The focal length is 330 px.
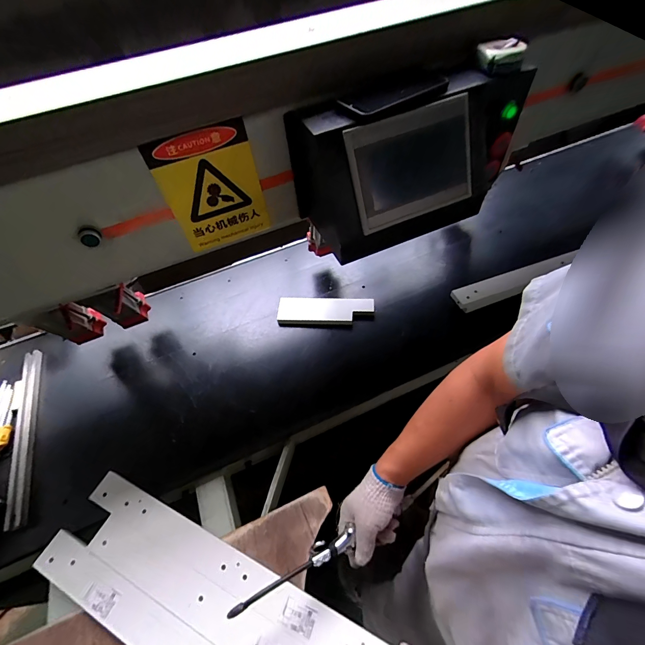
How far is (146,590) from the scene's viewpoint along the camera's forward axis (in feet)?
1.727

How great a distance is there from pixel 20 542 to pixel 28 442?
191mm

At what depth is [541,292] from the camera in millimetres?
372

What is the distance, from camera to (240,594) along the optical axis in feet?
1.700

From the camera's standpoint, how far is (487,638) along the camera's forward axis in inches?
13.33

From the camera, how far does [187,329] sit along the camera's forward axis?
87.3 centimetres

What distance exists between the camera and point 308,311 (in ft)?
2.698

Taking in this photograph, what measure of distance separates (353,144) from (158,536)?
0.702m

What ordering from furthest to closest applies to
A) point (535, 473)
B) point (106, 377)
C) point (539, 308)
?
point (106, 377) > point (539, 308) > point (535, 473)

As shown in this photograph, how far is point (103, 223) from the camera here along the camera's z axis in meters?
0.493

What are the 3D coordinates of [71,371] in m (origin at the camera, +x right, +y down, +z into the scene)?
(-0.635, 0.124, 0.835)

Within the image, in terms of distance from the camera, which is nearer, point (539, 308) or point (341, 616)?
point (539, 308)

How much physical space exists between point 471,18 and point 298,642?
94.0 cm

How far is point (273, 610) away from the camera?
50.3 cm

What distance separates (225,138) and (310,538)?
64.8 centimetres

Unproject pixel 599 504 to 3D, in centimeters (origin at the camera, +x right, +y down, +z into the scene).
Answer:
(16.3, 10.7, 19.4)

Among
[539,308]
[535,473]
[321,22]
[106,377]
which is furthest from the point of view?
[106,377]

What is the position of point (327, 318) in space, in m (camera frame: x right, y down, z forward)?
(0.012, -0.011, 0.813)

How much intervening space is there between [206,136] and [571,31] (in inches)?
23.04

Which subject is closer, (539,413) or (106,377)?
(539,413)

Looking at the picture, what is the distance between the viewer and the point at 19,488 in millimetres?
649

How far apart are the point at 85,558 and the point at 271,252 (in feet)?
2.459

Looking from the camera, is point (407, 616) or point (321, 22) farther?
point (407, 616)
